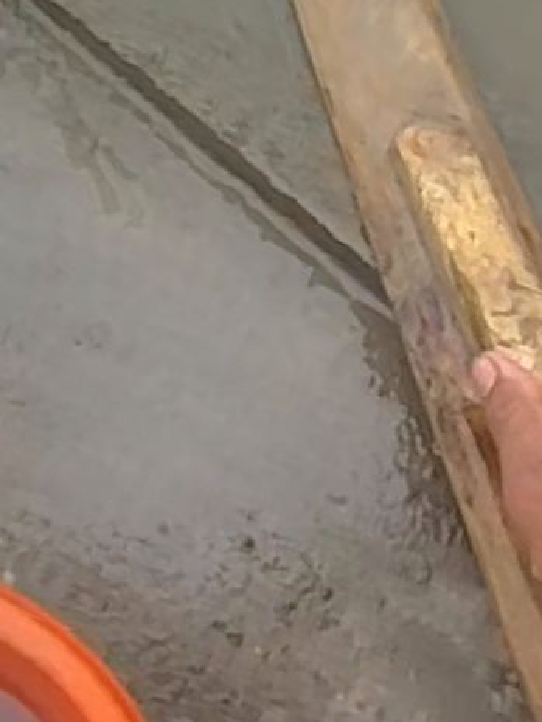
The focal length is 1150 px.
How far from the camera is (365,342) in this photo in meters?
0.528

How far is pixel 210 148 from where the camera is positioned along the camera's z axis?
0.532 metres

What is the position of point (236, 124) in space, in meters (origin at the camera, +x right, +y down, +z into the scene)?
(-0.015, -0.107, 0.518)

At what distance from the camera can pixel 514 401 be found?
1.341 ft

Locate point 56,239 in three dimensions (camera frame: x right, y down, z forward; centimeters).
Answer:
(-10.2, -5.8, 54.7)

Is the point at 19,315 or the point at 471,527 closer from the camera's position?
the point at 471,527

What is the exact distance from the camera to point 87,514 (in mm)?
518

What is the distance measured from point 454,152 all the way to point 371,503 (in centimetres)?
15.9

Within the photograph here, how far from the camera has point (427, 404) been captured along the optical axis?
47.9 centimetres

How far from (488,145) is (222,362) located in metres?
0.154

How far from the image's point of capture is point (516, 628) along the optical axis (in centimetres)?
45.3

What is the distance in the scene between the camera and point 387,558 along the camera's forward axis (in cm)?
51.1

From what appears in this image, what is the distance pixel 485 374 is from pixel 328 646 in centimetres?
15.3

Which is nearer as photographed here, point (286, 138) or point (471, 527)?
point (471, 527)

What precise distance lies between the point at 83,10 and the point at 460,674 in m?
0.344

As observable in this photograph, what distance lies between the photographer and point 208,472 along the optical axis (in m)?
0.520

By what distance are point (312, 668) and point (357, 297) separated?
0.551ft

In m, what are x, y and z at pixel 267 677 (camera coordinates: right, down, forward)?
(-0.001, 0.138, 0.500)

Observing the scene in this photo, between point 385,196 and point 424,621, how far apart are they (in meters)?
0.187

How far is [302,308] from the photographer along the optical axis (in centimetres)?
53.4
